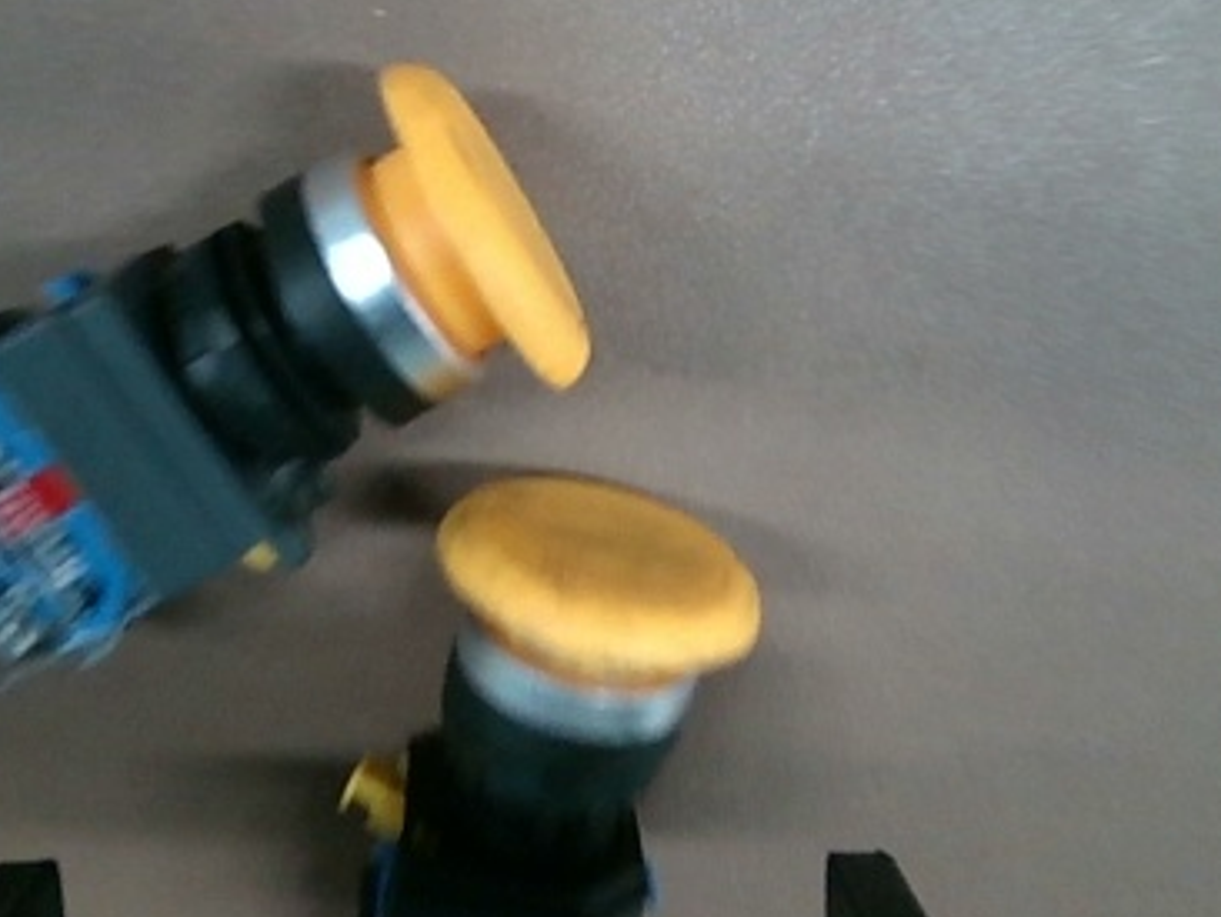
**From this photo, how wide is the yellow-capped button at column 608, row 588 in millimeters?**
Around 37 mm

